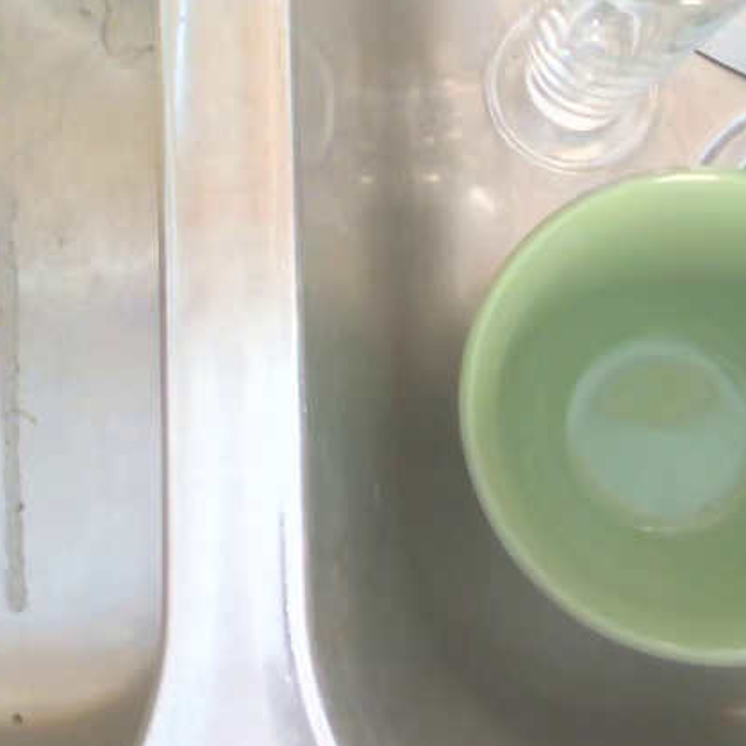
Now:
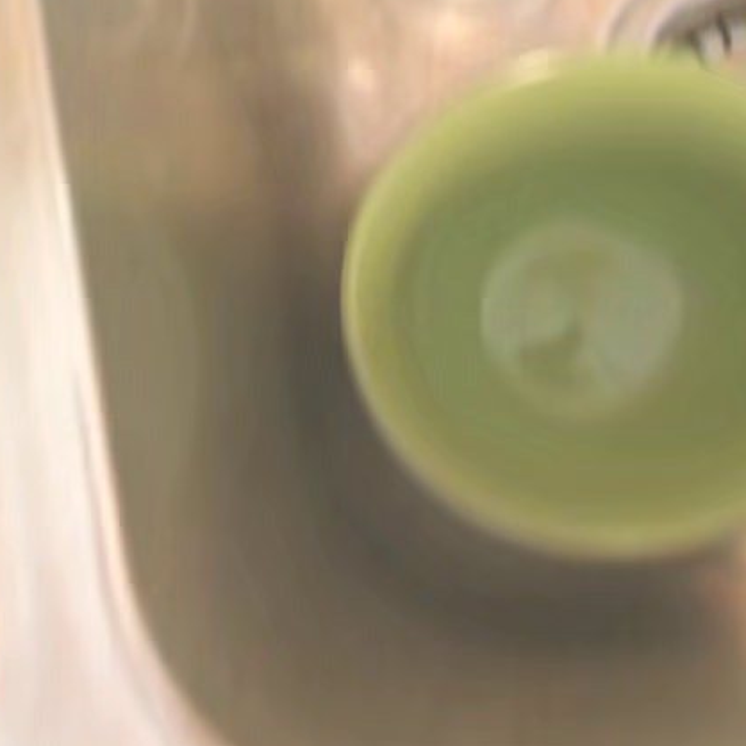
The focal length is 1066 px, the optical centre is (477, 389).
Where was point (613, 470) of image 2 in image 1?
[697, 580]
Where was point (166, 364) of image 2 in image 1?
[331, 412]
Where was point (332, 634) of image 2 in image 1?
[435, 715]
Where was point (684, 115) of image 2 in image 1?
out of view
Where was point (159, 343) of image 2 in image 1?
[328, 390]
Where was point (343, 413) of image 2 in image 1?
[421, 509]
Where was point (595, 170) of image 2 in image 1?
[690, 290]
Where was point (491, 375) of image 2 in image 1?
[573, 481]
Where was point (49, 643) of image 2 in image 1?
[222, 665]
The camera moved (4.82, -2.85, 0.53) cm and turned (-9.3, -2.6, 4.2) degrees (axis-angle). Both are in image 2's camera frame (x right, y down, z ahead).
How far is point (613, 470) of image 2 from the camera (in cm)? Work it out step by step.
In image 1: (697, 580)
Lens distortion: small
With the camera's turn undone = (697, 580) rotated by (9.3, 2.6, -4.2) degrees = (752, 388)
Disparity in x = 752 - 613 = 139 px
Pixels from centre = 752 - 477 = 275 px
Depth = (focal length × move right - pixels from centre × move ahead) / disparity = (1066 × 4.82 - 275 × 0.53) / 139 = (5138.12 - 145.75) / 139 = 4992.37 / 139 = 35.9 cm
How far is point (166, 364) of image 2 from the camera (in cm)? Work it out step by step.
In image 1: (331, 412)
Lens distortion: small
With the camera's turn undone = (331, 412) rotated by (9.3, 2.6, -4.2) degrees = (375, 247)
Disparity in x = 375 - 166 = 209 px
Pixels from centre = 375 - 477 = -102 px
Depth = (focal length × move right - pixels from centre × move ahead) / disparity = (1066 × 4.82 - (-102) × 0.53) / 209 = (5138.12 - (-54.06)) / 209 = 5192.18 / 209 = 24.8 cm
